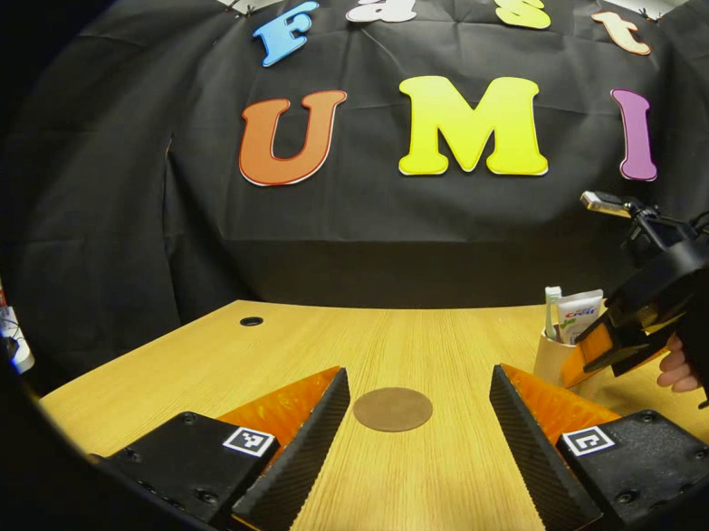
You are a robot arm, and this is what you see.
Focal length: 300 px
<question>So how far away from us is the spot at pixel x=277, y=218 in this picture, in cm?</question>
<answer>About 66.3 centimeters.</answer>
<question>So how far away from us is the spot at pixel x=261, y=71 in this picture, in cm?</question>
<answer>About 63.7 centimeters.</answer>
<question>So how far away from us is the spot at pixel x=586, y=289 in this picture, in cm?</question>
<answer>About 54.1 centimeters.</answer>
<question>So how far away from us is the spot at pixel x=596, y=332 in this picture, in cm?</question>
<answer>About 17.7 centimeters.</answer>
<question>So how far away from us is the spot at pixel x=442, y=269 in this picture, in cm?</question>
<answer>About 61.1 centimeters.</answer>
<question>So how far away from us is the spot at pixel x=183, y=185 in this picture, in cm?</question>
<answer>About 64.4 centimeters.</answer>
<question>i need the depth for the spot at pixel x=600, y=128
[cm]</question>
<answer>Looks like 44.0 centimeters.</answer>
